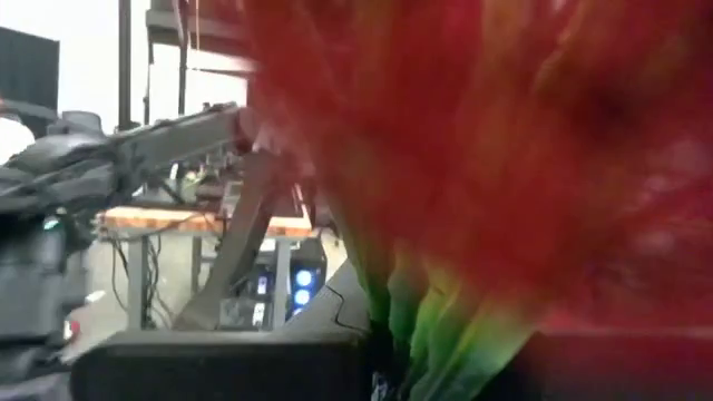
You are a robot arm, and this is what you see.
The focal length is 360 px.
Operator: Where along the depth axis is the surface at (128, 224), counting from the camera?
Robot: 1359mm
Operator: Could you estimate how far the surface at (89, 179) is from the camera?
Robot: 284mm
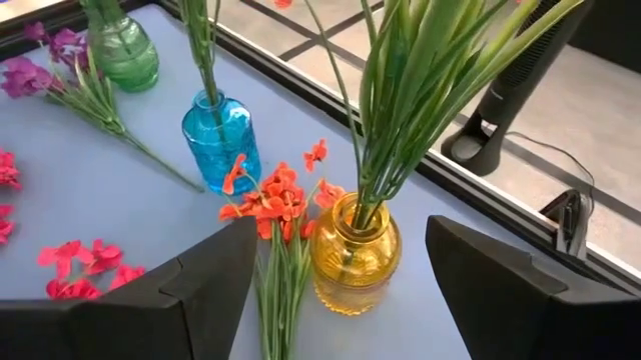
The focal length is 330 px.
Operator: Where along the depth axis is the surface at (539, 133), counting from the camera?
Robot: 1604mm
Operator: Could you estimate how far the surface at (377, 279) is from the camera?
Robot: 206mm
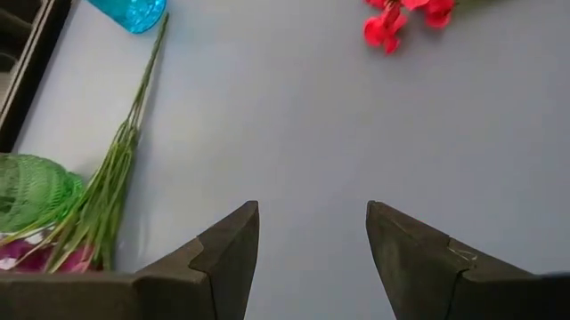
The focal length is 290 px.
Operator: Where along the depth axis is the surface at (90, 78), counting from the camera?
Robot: 336mm
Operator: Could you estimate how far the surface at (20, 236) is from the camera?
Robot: 254mm
